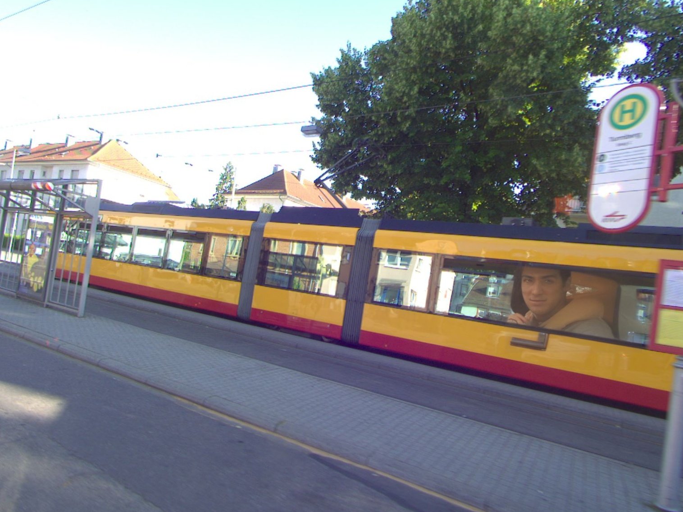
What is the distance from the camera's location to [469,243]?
9.78 metres

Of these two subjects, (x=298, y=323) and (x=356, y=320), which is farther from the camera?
(x=298, y=323)

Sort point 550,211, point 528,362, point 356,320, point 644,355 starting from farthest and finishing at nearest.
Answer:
point 550,211
point 356,320
point 528,362
point 644,355

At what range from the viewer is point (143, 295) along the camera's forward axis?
47.8ft

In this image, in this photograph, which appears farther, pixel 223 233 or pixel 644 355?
pixel 223 233

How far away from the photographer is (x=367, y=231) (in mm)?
11208

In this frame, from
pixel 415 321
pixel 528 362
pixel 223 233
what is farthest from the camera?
pixel 223 233

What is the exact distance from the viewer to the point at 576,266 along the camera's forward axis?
8.78m

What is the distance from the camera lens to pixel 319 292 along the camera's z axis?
13.9m

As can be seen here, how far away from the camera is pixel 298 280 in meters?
14.4

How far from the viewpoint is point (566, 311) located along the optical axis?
8704 millimetres

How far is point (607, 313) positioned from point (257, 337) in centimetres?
718

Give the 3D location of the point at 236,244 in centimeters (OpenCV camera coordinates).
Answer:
(-381, -40, 1599)

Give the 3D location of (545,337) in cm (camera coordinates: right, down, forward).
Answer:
(395, 154, 881)

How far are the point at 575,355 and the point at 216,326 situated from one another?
312 inches

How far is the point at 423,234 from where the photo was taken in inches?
408

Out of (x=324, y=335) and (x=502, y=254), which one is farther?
(x=324, y=335)

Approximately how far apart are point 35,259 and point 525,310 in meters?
10.6

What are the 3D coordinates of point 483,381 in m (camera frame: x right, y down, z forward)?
(2.74, 2.34, 8.70)

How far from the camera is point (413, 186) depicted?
51.7ft

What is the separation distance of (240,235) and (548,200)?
31.4ft

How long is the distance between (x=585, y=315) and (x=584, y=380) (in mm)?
1151

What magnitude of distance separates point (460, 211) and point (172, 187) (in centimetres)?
4779
